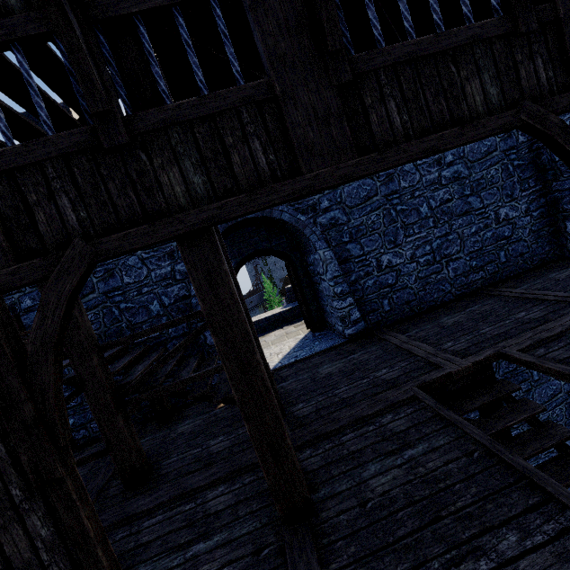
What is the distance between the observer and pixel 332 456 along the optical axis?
3598 mm

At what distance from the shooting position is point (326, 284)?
709 cm

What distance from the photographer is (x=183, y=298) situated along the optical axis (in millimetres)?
6669

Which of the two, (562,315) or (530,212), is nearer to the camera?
(562,315)

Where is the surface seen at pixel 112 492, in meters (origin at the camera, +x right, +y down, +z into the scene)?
(-2.64, 3.18, 4.40)

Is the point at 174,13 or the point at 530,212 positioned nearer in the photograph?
the point at 174,13

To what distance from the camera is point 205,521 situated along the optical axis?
3.28 m

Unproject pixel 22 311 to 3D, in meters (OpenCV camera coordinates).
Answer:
(-5.69, 0.58, 6.22)

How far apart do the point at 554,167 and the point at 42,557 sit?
1166 cm

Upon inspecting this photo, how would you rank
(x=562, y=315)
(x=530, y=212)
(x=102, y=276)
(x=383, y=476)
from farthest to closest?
1. (x=530, y=212)
2. (x=102, y=276)
3. (x=562, y=315)
4. (x=383, y=476)

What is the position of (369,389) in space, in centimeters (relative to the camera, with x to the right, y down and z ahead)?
(141, 174, 478)

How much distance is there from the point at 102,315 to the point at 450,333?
749 centimetres

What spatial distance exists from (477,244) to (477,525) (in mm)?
7075

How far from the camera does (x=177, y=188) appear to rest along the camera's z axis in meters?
2.48

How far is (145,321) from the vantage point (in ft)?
21.6

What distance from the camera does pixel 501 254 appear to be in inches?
306

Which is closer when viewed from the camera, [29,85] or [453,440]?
[29,85]

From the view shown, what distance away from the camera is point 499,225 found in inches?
303

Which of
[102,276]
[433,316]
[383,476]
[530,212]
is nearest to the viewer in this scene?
[383,476]

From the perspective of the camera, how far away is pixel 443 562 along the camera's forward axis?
2160 mm

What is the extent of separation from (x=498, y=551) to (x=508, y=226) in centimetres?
799

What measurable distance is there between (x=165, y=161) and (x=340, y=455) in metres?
3.77

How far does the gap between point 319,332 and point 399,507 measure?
584cm
